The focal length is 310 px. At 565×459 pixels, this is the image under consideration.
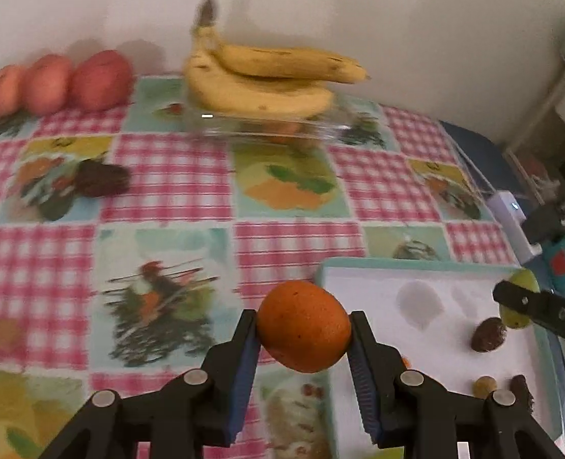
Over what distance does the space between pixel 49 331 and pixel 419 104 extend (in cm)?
60.8

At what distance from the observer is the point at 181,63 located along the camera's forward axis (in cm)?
38.4

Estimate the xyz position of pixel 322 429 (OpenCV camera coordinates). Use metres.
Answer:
(0.028, 0.151, 0.200)

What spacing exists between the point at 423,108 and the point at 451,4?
207mm

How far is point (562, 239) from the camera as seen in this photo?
366 mm

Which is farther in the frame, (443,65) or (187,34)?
(443,65)

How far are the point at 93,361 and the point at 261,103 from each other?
10.57 inches

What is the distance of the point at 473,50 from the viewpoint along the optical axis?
1.312 feet

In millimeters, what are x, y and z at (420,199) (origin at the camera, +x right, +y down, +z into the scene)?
(169, -38, 357)

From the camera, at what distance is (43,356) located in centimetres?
17.2

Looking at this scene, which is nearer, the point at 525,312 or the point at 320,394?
the point at 525,312

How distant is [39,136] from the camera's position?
0.896ft

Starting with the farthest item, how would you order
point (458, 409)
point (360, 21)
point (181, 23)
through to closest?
point (360, 21) → point (181, 23) → point (458, 409)

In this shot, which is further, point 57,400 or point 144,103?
point 144,103

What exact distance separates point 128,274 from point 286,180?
0.584 ft

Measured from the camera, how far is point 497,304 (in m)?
0.304

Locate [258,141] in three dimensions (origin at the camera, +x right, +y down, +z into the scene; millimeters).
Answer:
(-27, -100, 345)

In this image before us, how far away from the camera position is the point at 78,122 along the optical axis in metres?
0.301

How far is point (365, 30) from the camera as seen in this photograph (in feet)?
1.229

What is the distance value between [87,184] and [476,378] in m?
0.408

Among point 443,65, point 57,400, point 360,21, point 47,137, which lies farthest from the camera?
point 443,65

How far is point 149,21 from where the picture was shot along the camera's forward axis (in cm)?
32.0

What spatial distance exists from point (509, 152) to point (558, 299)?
614mm
